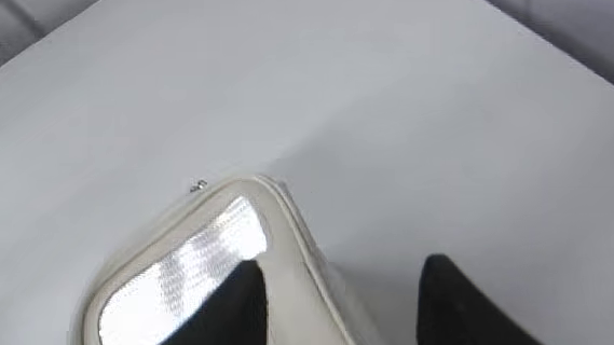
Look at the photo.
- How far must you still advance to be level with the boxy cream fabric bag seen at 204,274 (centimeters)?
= 16.3
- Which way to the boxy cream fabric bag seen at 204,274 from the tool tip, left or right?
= left
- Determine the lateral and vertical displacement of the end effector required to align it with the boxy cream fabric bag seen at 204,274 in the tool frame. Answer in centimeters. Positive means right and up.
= -7.8, -9.9
